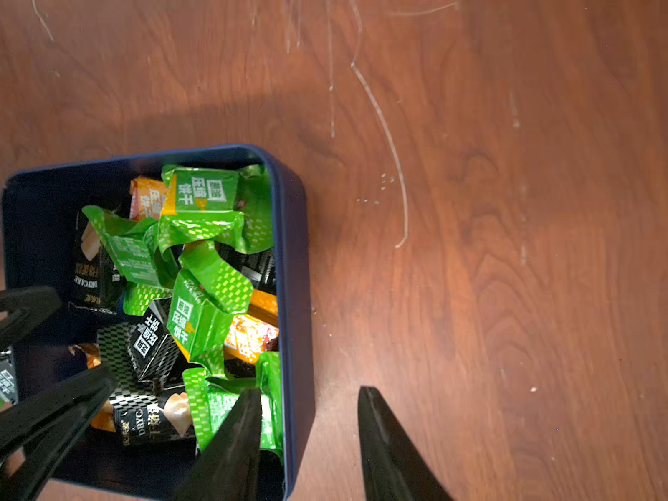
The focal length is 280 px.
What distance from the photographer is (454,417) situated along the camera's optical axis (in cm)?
18.9

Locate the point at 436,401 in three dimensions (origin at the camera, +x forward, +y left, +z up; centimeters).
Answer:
(18.9, -6.6, -9.1)

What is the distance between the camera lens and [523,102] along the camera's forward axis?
17.3 cm

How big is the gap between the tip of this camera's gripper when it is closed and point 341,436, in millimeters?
125

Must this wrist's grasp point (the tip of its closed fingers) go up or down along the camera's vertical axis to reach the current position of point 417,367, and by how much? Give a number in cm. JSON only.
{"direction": "down", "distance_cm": 2.2}

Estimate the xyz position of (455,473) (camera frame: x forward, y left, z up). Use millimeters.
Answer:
(191, -78, -135)

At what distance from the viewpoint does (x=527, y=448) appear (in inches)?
7.27

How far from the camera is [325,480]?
0.202 meters

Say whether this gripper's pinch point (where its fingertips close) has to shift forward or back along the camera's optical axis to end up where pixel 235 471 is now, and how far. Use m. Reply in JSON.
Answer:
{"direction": "back", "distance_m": 0.035}

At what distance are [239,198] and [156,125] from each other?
0.109m

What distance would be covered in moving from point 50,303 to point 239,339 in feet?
0.393

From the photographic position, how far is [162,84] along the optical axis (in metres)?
0.201

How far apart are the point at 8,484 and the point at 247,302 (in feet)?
0.395

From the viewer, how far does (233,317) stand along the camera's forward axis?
16.7 centimetres

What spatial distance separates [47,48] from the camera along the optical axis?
212 mm

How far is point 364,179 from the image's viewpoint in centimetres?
18.6

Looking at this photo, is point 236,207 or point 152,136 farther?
point 152,136

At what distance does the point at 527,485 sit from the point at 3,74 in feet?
1.622

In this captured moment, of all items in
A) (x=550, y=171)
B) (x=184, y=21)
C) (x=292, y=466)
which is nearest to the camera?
(x=292, y=466)

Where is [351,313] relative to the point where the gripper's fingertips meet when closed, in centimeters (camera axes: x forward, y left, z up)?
(9.7, -1.7, 1.0)

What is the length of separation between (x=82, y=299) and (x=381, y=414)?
0.229 m

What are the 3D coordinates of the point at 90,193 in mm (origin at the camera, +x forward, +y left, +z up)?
(200, 186, 41)

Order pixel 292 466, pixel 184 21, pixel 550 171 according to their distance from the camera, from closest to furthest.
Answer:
1. pixel 292 466
2. pixel 550 171
3. pixel 184 21

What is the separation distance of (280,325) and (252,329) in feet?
0.129

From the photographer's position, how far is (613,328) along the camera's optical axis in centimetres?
17.5

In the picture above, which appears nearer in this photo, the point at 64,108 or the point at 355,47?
the point at 355,47
